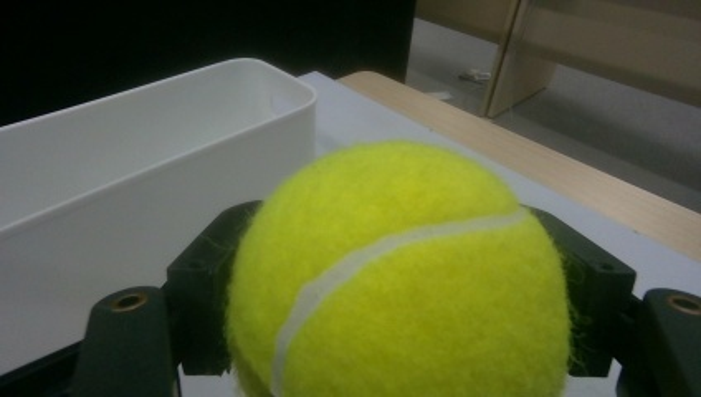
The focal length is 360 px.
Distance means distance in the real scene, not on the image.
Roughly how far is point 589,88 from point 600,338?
239.7cm

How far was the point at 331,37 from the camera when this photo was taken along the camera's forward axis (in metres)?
1.385

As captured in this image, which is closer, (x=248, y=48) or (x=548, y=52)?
(x=248, y=48)

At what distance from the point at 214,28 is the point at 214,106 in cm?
95.7

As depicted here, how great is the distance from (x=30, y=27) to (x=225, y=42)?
1.531 ft

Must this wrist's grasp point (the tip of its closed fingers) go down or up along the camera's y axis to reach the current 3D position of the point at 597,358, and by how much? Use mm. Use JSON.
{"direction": "down", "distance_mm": 25}

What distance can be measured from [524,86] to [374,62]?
0.836m

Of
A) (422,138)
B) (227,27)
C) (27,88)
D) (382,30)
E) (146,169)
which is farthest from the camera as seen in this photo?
(382,30)

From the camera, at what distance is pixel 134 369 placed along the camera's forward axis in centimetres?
4.8

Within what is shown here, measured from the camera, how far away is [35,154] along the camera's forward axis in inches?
8.46

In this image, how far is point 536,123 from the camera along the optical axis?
1708 millimetres

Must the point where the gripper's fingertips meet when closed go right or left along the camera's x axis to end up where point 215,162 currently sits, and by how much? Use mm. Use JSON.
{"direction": "left", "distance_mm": 83}

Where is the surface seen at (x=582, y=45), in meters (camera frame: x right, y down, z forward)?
(0.882, -0.579, 1.351)

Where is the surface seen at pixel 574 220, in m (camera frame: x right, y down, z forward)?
(0.184, 0.018, 0.292)

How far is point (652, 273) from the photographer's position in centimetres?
25.3

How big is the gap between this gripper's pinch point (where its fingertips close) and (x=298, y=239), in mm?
60

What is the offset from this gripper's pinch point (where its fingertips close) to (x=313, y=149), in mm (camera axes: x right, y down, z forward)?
(-34, -40, 138)

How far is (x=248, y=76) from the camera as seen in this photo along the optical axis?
0.928ft

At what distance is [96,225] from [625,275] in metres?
0.203

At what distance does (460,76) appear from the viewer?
2079 millimetres

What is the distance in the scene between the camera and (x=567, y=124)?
170.3cm

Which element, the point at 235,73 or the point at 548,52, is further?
the point at 548,52

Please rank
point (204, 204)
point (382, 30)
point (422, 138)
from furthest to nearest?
point (382, 30) → point (422, 138) → point (204, 204)

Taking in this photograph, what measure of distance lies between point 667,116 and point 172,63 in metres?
2.220

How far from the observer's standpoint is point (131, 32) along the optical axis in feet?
3.080

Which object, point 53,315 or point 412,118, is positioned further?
point 412,118

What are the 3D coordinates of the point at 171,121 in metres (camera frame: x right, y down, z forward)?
(-0.131, -0.056, 0.262)
